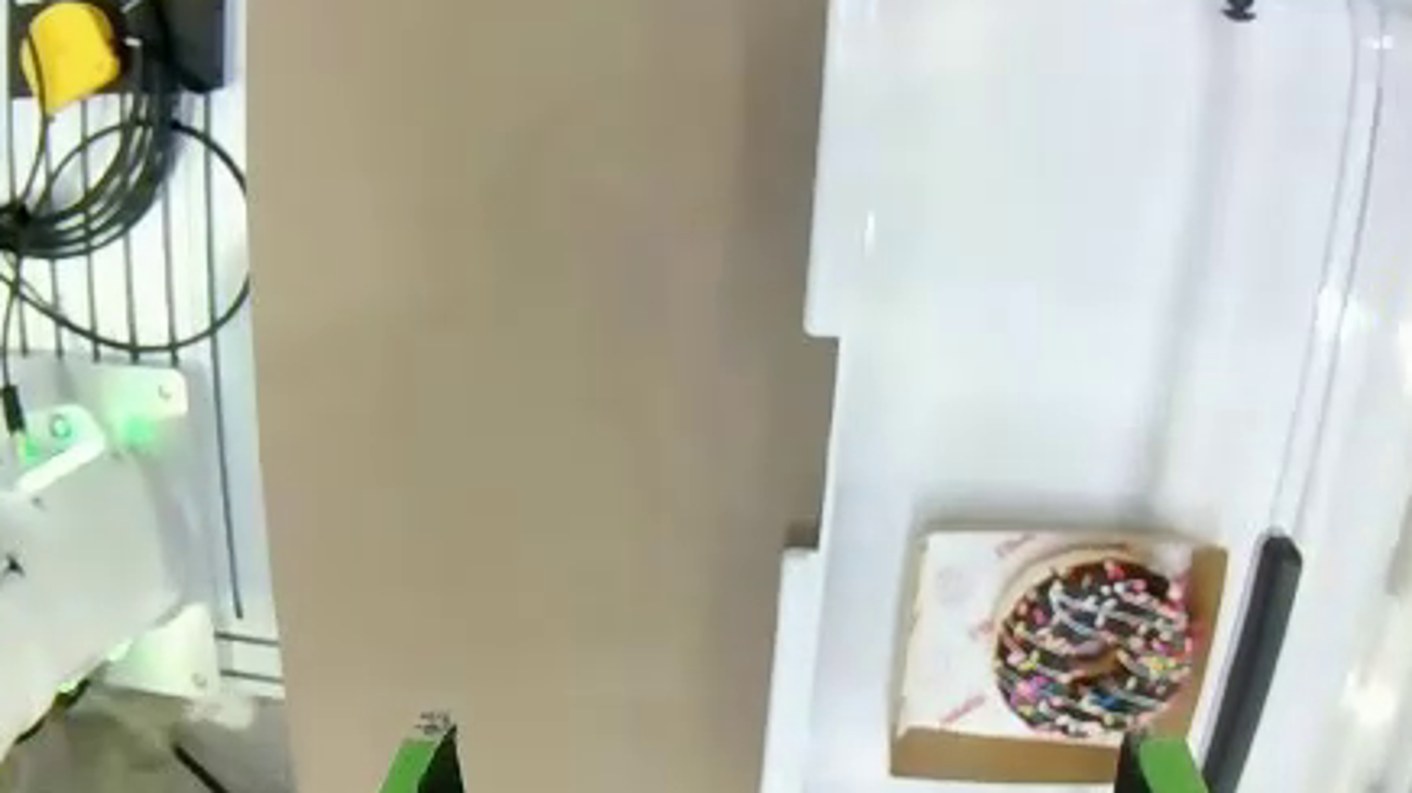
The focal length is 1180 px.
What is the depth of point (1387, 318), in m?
0.464
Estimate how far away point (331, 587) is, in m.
0.556
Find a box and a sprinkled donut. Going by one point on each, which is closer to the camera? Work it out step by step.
Box: pixel (1002, 703), depth ≈ 54.5 cm
Sprinkled donut: pixel (1096, 632), depth ≈ 49.4 cm
Compare the depths: 49.4 < 54.5
Answer: sprinkled donut
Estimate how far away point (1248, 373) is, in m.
0.482
